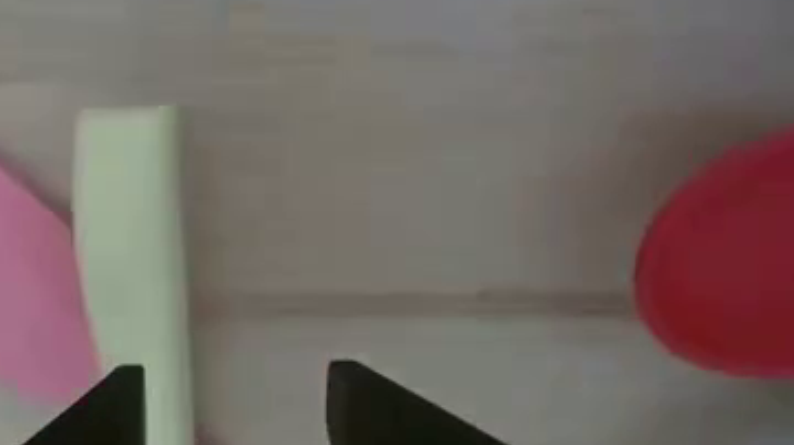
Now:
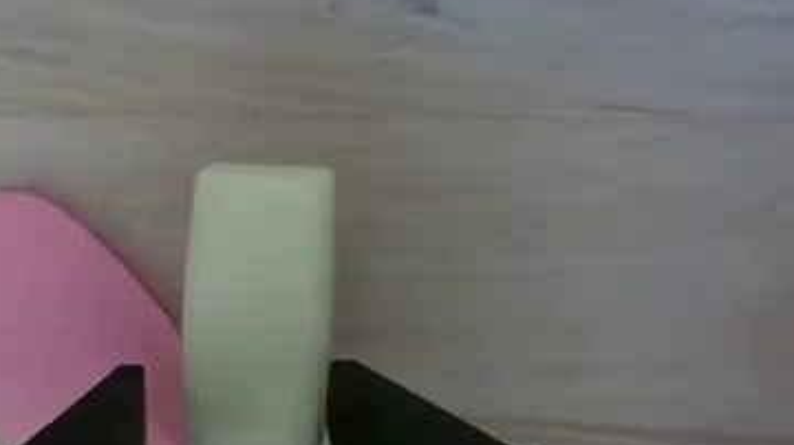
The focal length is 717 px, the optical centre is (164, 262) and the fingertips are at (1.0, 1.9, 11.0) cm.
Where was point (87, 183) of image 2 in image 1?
[5, 137]
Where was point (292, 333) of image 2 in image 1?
[159, 235]
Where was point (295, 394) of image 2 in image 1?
[167, 282]
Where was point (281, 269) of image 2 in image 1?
[140, 190]
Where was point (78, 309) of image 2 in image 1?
[7, 238]
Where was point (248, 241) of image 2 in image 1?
[120, 167]
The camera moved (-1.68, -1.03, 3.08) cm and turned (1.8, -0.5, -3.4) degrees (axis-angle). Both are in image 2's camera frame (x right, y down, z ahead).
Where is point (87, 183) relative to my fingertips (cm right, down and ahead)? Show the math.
In image 1: (5, 137)
Lens distortion: small
Corrected for the turn = (5, 137) rotated by (-1.8, 0.5, 3.4) degrees = (19, 151)
Disparity in x = 19 - 87 = -68 px
Pixels from centre = 19 - 164 = -145 px
Depth = (focal length * move right - pixels from centre * move ahead) / disparity = (717 * (-1.68) - (-145) * 3.08) / (-68) = (-1204.56 - (-446.6)) / (-68) = -757.96 / (-68) = 11.1 cm
Right of the camera = (x - centre x) * depth / focal length = (87 - 164) * 11.1 / 717 = -1.2 cm
Down from the camera = (y - centre y) * depth / focal length = (183 - 262) * 11.1 / 717 = -1.2 cm
From the fingertips = (right, down, depth) - fingertips = (-1.2, -1.2, 11.1) - (1.0, 1.9, 11.0) = (-2.2, -3.1, 0.1) cm
Between the fingers? no
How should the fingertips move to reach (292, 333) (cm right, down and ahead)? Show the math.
In image 1: (159, 235)
Lens distortion: small
Corrected for the turn = (159, 235) rotated by (-1.8, 0.5, 3.4) degrees = (166, 257)
Disparity in x = 166 - 292 = -126 px
Pixels from centre = 166 - 164 = 2 px
Depth = (focal length * move right - pixels from centre * move ahead) / disparity = (717 * (-1.68) - 2 * 3.08) / (-126) = (-1204.56 - 6.16) / (-126) = -1210.72 / (-126) = 9.6 cm
Right of the camera = (x - centre x) * depth / focal length = (292 - 164) * 9.6 / 717 = 1.7 cm
Down from the camera = (y - centre y) * depth / focal length = (333 - 262) * 9.6 / 717 = 1.0 cm
From the fingertips = (right, down, depth) - fingertips = (1.7, 1.0, 9.6) - (1.0, 1.9, 11.0) = (0.7, -0.9, -1.4) cm
Between the fingers? maybe
